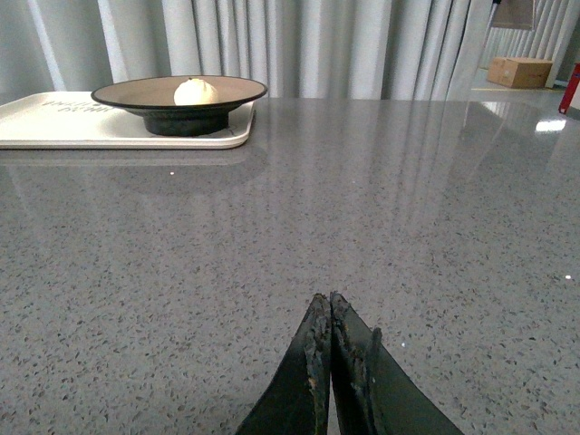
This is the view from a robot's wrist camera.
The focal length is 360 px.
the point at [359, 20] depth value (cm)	65.0
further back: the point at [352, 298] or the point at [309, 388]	point at [352, 298]
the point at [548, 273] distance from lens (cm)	23.2
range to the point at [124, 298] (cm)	20.8
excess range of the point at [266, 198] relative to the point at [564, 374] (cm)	15.7
